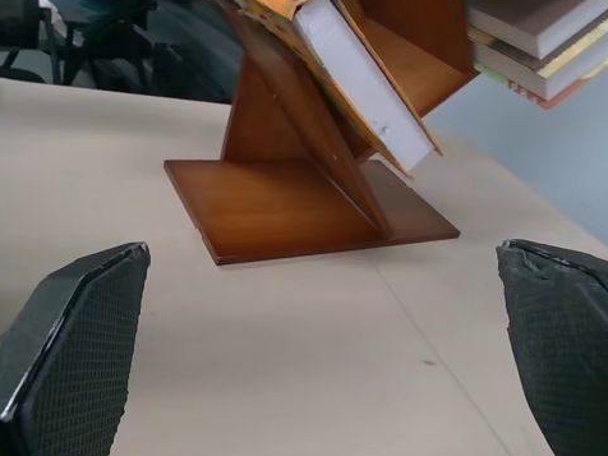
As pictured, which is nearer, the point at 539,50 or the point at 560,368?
the point at 560,368

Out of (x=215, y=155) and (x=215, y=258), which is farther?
(x=215, y=155)

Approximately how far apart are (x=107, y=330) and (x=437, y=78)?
1.414 feet

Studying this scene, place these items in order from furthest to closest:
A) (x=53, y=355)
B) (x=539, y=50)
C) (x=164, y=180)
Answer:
(x=164, y=180) > (x=539, y=50) > (x=53, y=355)

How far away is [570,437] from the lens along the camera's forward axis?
0.079 meters

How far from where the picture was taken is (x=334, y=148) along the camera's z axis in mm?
455

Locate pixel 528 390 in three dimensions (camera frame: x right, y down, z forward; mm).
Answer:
(40, 29, 93)

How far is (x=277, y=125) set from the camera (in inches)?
22.33

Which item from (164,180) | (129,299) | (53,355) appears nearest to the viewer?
(53,355)

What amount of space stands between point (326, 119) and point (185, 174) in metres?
0.174

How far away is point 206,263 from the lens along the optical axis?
1.377 feet

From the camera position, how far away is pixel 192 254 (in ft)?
1.386

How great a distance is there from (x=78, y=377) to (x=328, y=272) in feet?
1.292

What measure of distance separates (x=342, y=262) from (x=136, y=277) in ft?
1.271

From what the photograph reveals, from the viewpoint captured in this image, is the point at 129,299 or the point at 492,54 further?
the point at 492,54

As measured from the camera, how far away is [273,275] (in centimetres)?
43.3

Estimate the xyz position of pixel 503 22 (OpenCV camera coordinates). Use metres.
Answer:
(0.149, -0.155, 0.381)

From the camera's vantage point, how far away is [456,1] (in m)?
0.399

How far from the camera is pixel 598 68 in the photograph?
1.287 ft

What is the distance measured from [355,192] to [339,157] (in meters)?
0.059

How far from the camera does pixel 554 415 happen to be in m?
0.084

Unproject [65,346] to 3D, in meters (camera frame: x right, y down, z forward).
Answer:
(-0.031, 0.016, 0.065)

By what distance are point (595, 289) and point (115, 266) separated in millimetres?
76
